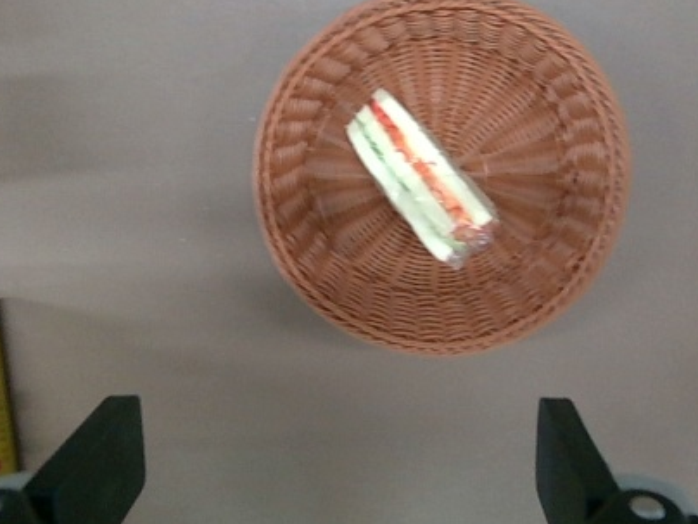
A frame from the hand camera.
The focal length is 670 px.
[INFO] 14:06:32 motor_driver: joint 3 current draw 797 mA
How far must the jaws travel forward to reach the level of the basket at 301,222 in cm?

About 39.6 centimeters.

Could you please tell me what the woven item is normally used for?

Holding or carrying things

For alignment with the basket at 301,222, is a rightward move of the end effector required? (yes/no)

No

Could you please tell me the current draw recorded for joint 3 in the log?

The log records a current draw of 797 mA for joint 3.

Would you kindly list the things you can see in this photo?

Wicker basket, wrapped sandwich, grey surface, two gripper fingers, yellow edge at left

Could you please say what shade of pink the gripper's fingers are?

They're black, not pink.

